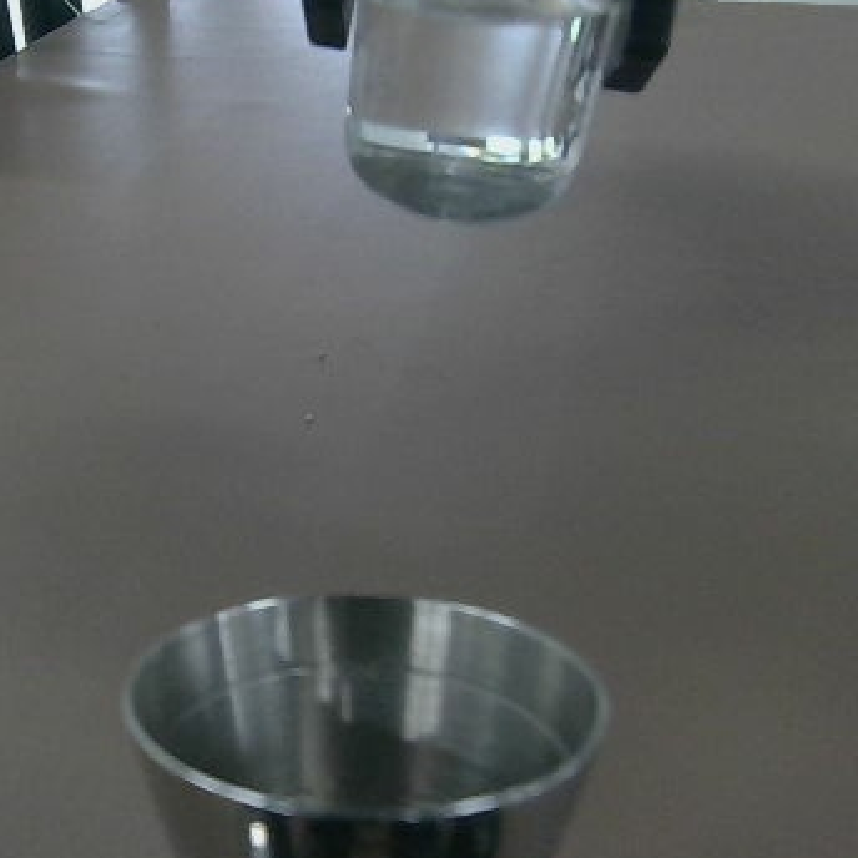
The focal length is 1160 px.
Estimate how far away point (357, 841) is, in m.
0.104
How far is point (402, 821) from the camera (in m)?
0.103
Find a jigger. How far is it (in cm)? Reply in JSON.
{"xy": [367, 761], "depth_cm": 14.8}
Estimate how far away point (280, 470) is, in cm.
50.4
